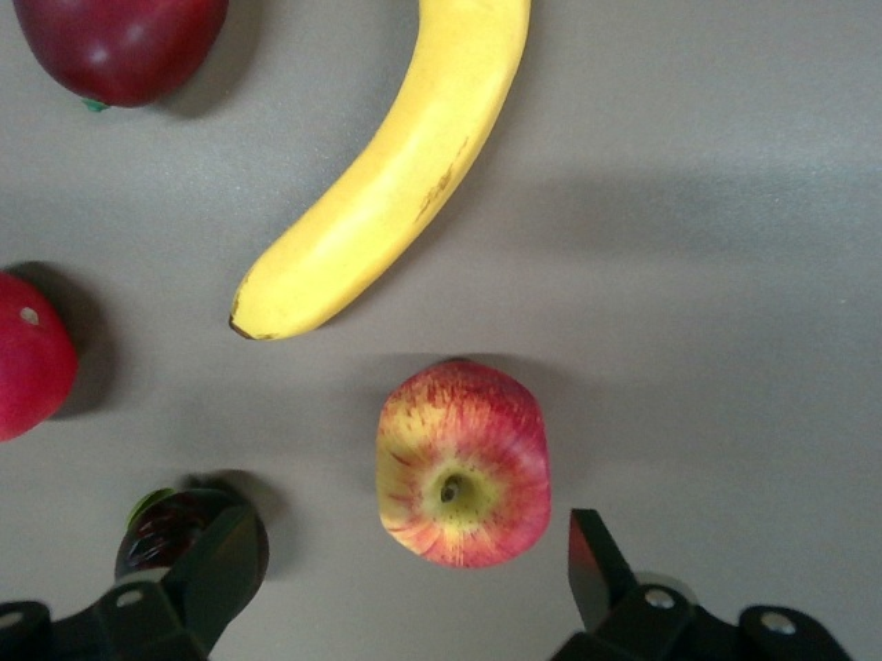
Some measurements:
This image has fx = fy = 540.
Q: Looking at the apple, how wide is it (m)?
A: Approx. 0.059 m
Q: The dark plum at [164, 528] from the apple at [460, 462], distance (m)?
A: Approx. 0.132 m
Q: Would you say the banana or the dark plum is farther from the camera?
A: The dark plum
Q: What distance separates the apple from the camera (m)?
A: Approx. 0.179 m
